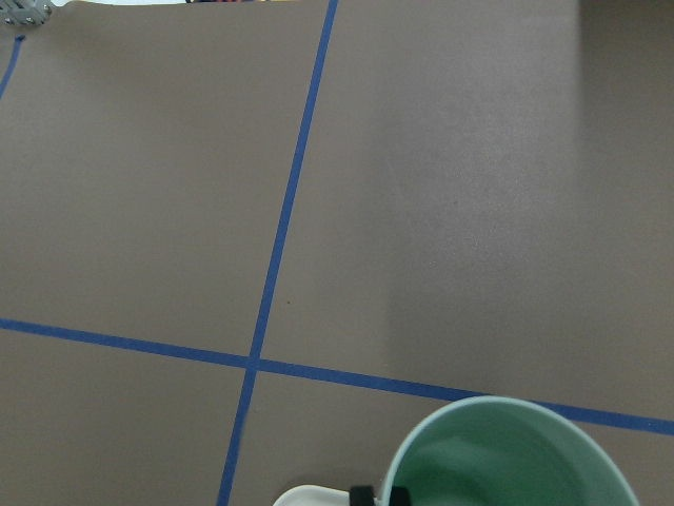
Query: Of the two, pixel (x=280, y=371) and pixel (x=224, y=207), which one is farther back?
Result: pixel (x=224, y=207)
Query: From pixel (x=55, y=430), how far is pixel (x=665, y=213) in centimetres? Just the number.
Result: 56
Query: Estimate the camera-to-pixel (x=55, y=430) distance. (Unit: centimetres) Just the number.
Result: 44
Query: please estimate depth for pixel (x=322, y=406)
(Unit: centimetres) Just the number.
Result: 40
